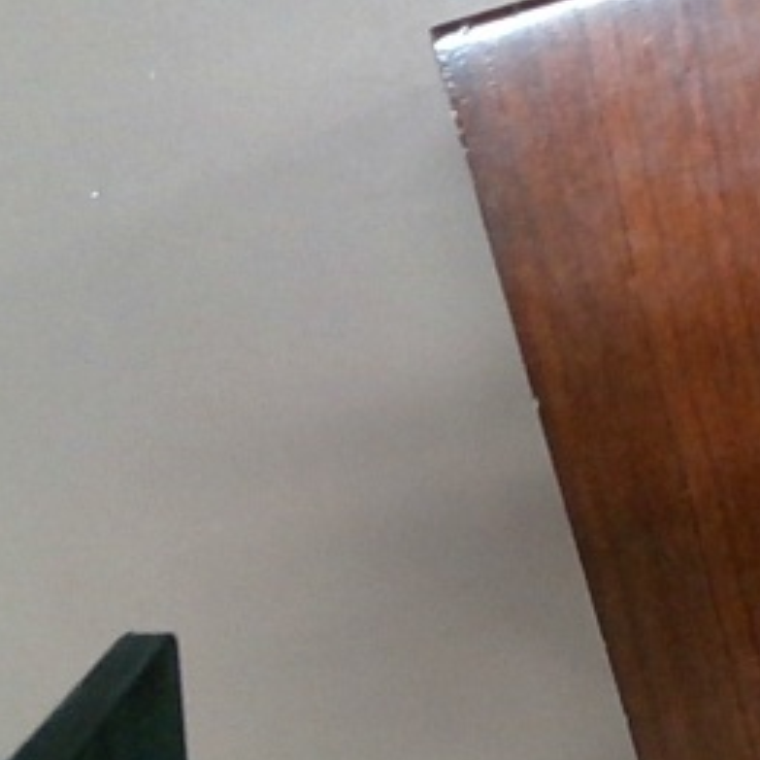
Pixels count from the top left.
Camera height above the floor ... 53.2 centimetres
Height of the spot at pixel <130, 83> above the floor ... 0.0 centimetres
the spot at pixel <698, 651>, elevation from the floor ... 20.7 centimetres
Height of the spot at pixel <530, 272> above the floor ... 20.8 centimetres
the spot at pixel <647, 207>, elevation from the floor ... 20.8 centimetres
